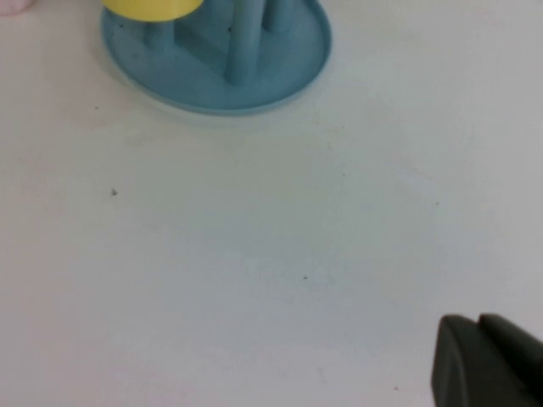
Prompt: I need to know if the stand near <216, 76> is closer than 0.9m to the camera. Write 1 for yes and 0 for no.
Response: 1

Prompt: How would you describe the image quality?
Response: Slightly soft, with low contrast

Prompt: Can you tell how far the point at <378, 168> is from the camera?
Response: 0.385m

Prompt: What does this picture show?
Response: A mostly bare, pale surface with a round blue base and part of a yellow object at the top, and a dark gripper tip at the bottom right.

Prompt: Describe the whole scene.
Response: A pale, off-white surface with a few small dark specks fills most of the view. At the top, a round blue base with upright posts is cut off by the edge, with part of a yellow object over it and a bit of something pink in the corner. A dark gripper part pokes in at the bottom right.

